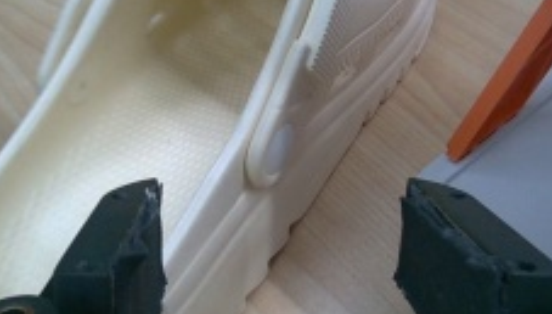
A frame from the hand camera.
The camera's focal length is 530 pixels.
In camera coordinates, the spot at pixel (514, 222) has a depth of 7 in.
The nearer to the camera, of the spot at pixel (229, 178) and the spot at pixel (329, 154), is the spot at pixel (229, 178).
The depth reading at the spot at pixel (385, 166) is 8 in.
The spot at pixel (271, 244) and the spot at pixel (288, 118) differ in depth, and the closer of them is the spot at pixel (288, 118).
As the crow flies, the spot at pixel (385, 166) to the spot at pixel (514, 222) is 2 in.
